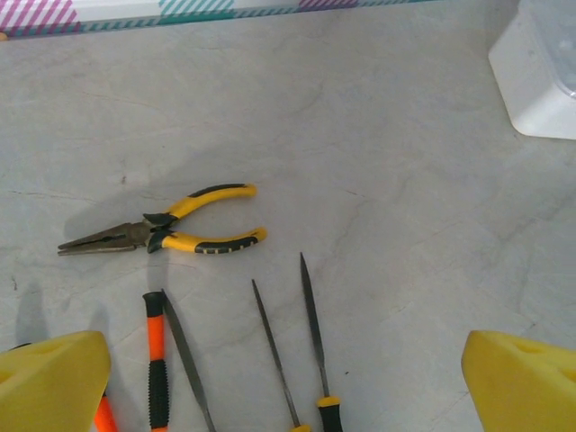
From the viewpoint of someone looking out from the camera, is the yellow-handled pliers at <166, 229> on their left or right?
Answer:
left
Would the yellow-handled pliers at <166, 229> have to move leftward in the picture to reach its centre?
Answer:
no
